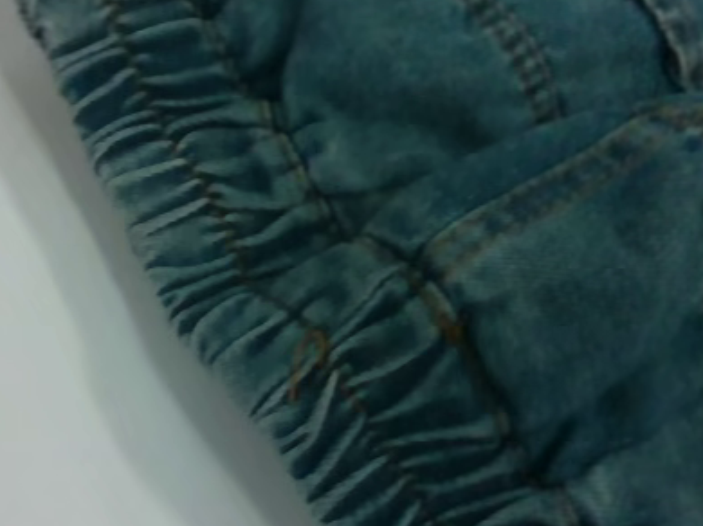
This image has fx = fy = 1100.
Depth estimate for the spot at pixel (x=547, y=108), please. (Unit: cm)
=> 26.2
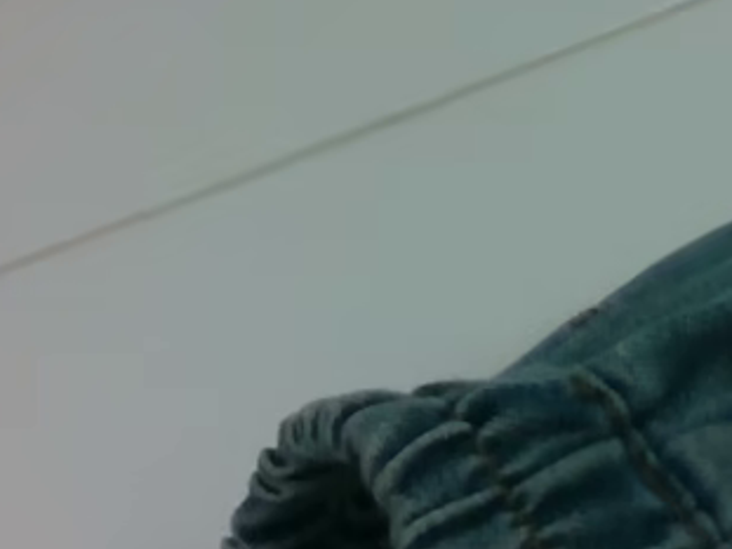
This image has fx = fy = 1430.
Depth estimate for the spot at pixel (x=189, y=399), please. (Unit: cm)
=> 30.1
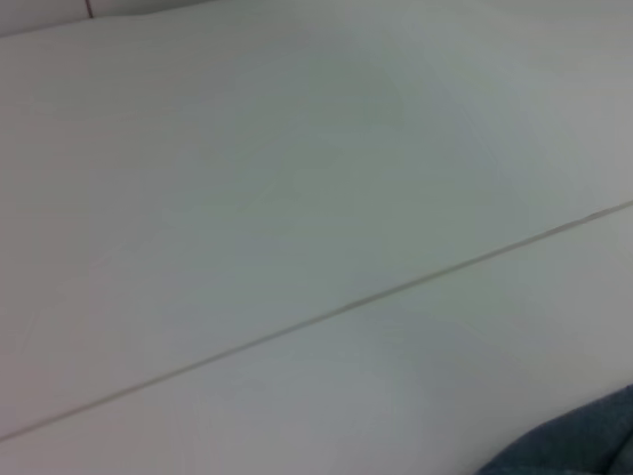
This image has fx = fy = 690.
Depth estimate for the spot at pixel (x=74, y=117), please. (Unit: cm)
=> 61.3
